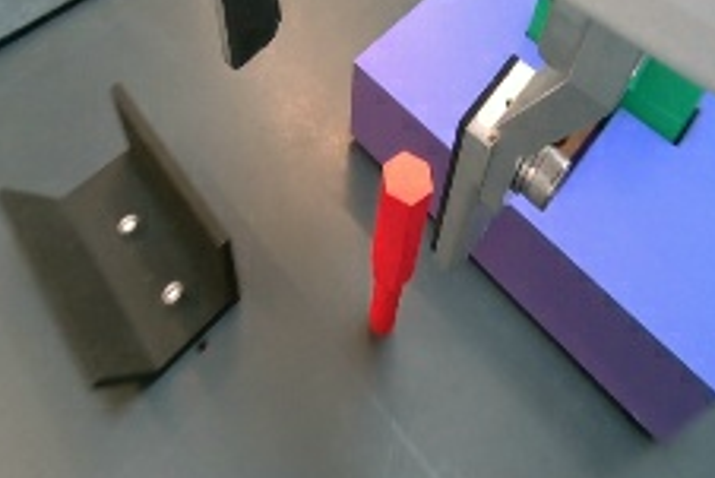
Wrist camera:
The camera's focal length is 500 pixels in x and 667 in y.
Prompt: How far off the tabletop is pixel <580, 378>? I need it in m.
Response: 0.000 meters

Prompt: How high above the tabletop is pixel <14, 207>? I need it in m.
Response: 0.035 meters

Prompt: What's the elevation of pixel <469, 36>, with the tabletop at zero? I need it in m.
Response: 0.053 meters

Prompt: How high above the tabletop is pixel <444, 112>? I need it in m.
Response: 0.053 meters

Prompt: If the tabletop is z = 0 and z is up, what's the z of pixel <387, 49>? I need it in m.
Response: 0.054 meters

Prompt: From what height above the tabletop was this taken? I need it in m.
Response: 0.262 meters

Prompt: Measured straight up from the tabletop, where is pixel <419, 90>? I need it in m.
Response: 0.054 meters

